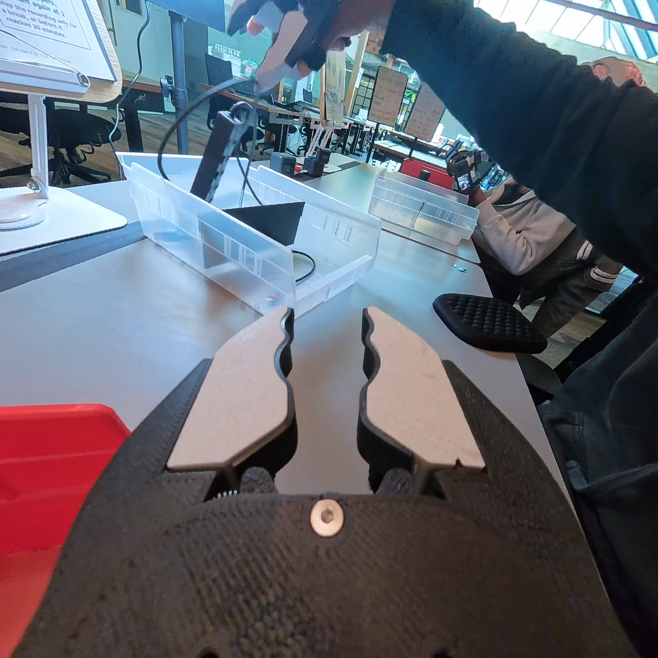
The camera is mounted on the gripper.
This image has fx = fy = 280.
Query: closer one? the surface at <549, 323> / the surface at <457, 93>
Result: the surface at <457, 93>
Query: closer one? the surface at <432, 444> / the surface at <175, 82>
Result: the surface at <432, 444>
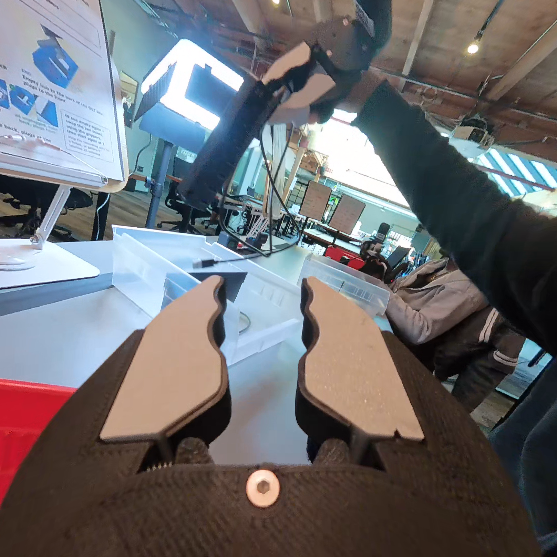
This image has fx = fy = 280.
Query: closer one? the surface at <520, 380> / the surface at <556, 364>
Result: the surface at <556, 364>
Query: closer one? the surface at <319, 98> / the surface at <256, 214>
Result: the surface at <319, 98>
